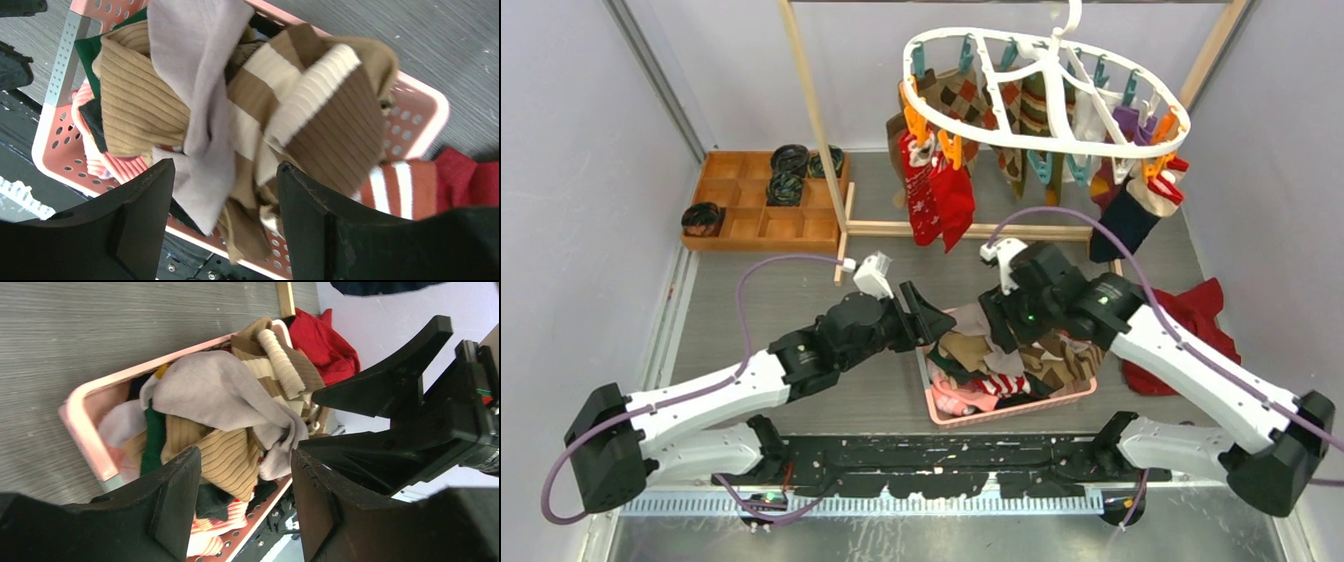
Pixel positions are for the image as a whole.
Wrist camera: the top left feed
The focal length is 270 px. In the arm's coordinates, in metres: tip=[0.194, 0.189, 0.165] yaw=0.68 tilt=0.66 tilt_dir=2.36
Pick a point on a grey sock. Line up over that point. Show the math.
Grey sock: pixel (198, 72)
Spot straight below the gripper: (223, 161)
Offset right in the image ≈ -0.017 m
Offset up in the image ≈ 0.049 m
Image right, in the arm's axes = (cos(yaw), sin(yaw)) = (cos(0.68), sin(0.68)) = (0.778, 0.629)
Image up, in the arm's axes = (-sin(yaw), cos(yaw)) = (-0.629, 0.778)
Move = offset right * image right + offset up * image up = -0.017 * (0.778, 0.629) + 0.049 * (-0.629, 0.778) = (-0.044, 0.027) m
Target = tip + move = (0.194, 0.189) + (-0.044, 0.027) = (0.150, 0.216) m
Distance to move = sqrt((-0.044)^2 + 0.027^2) = 0.052 m
Lined up before the move (within 0.02 m)? 0.052 >= 0.02, so no
